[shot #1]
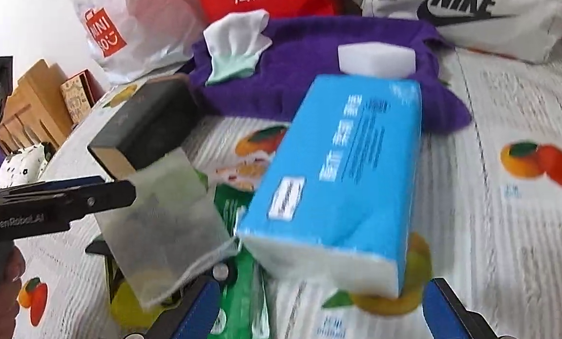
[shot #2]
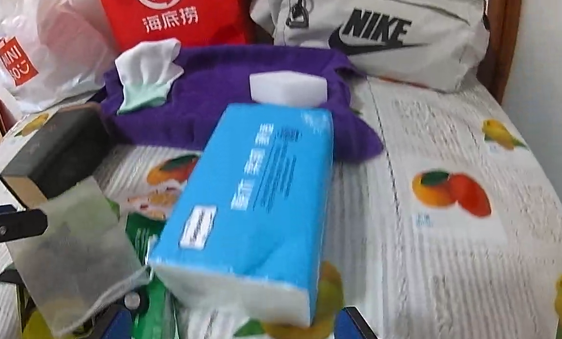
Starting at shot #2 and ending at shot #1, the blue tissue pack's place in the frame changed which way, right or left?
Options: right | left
right
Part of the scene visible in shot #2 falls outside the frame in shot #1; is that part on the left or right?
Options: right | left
right
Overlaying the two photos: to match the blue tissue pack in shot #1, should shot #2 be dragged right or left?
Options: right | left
right
